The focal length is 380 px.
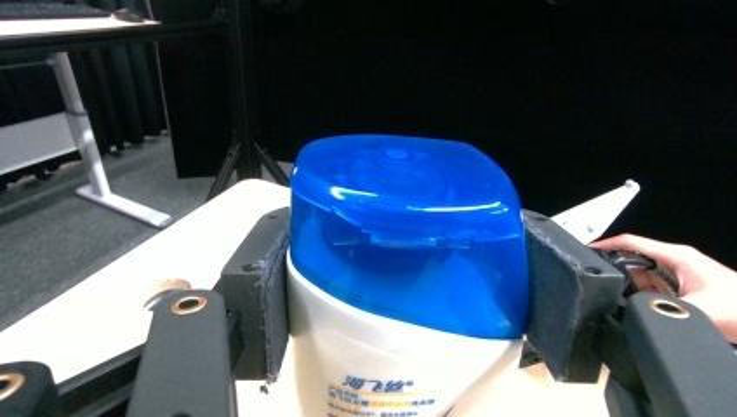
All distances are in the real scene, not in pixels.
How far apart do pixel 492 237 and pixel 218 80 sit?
1.478 m

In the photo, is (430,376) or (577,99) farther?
(577,99)

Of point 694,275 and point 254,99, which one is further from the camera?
point 254,99

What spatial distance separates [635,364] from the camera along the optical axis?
62 millimetres

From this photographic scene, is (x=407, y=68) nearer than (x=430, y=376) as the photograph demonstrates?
No

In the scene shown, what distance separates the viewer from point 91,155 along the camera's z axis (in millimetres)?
1471

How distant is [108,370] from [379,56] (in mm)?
1236

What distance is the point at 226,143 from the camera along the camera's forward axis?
4.885 ft

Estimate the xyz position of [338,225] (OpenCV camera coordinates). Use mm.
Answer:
(-6, 3, 70)

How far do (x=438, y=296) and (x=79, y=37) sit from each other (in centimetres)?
117.6

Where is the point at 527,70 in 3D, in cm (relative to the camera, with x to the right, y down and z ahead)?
(42.9, -37.4, 101.3)

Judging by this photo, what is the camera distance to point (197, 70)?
1323 mm

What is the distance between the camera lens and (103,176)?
1.539 m

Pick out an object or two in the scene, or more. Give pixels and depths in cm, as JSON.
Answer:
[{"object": "bottle", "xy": [405, 235], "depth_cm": 6.8}]

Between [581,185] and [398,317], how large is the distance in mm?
1160

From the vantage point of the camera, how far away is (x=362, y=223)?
0.068m

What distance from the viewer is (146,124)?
208.9cm

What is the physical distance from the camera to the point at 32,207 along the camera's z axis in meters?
1.514
